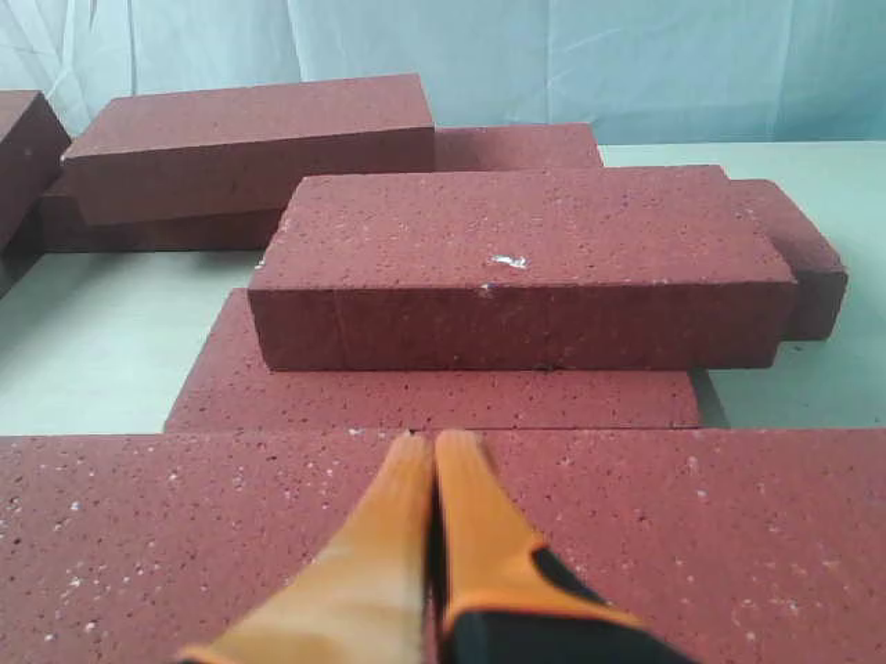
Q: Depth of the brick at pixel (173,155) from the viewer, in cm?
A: ~43.6 cm.
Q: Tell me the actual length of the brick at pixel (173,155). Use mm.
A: ~232 mm.
